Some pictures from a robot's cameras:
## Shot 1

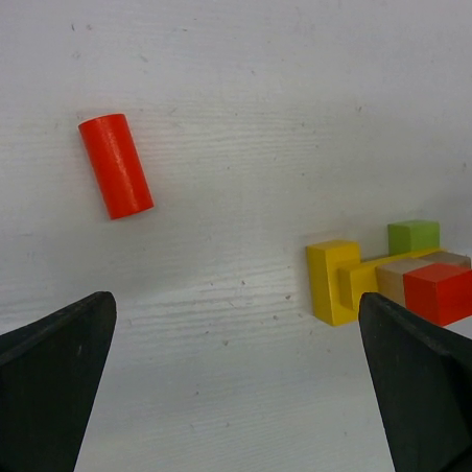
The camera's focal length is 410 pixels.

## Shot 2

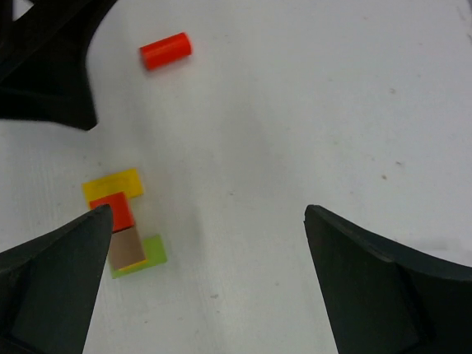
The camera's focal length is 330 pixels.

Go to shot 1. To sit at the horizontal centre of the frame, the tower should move left.
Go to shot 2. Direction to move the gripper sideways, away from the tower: right.
